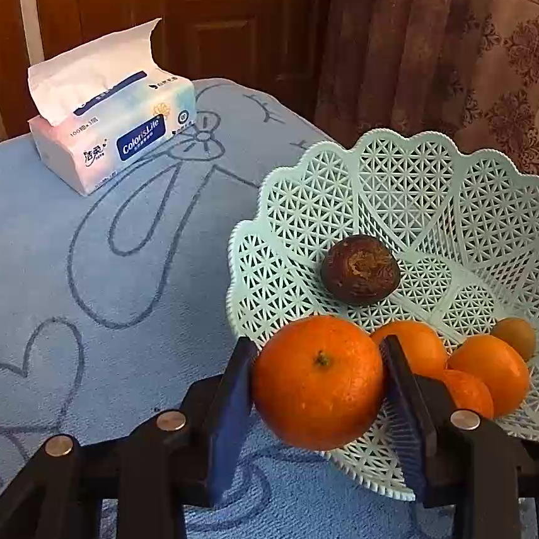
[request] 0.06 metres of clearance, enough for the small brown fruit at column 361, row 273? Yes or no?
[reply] yes
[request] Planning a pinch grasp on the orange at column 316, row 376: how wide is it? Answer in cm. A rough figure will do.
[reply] 3 centimetres
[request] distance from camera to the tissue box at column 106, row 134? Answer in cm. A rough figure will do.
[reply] 25 centimetres
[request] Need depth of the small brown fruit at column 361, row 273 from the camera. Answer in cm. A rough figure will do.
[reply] 20 centimetres
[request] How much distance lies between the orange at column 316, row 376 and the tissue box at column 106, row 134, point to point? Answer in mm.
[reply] 248 millimetres
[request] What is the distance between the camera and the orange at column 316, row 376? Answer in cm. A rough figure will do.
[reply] 9 centimetres
